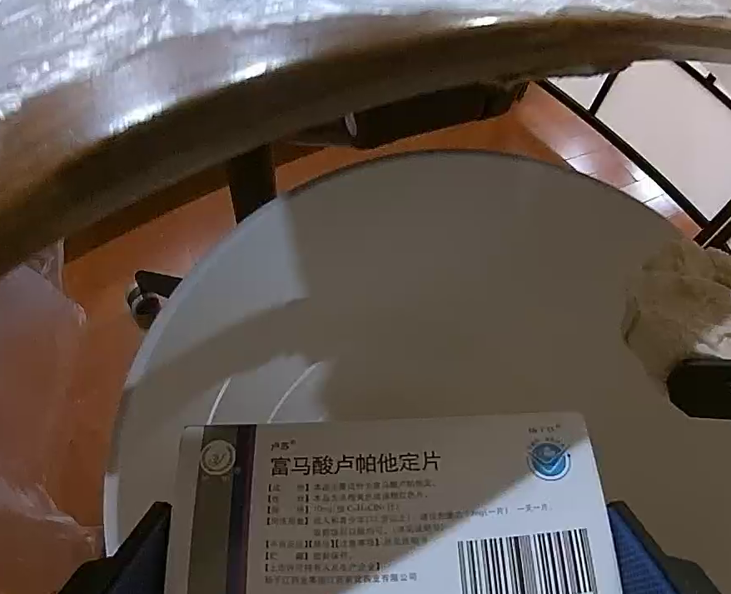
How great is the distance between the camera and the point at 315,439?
9.8 cm

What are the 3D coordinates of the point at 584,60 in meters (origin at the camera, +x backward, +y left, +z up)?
(-0.086, -0.041, 0.048)

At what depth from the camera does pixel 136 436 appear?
0.468 ft

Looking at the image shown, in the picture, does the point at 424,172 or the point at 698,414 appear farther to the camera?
the point at 424,172

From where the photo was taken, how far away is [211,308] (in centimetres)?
17.1

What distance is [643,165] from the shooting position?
117.3 centimetres

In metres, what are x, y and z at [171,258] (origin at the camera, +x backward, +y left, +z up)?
(-1.037, 0.409, 0.090)

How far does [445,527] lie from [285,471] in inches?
1.29

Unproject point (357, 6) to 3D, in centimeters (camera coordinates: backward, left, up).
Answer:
(-7.3, 0.2, 4.7)

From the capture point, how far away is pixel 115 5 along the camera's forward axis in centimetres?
7.1

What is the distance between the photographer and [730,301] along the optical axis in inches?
4.70

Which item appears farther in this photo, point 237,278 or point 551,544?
point 237,278

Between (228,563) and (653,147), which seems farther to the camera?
(653,147)

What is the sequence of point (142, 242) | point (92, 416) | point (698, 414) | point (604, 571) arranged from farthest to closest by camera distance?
point (142, 242), point (92, 416), point (698, 414), point (604, 571)

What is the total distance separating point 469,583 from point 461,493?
0.058ft

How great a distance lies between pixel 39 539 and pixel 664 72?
1.445 meters

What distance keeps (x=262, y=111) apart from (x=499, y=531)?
0.266 ft

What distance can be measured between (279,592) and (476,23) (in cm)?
10.2

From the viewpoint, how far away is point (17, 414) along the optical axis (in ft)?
1.643

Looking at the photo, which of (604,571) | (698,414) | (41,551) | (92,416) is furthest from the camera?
(92,416)

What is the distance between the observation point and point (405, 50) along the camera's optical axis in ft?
0.231

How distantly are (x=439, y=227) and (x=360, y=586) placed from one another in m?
0.144

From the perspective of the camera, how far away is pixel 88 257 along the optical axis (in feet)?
3.311
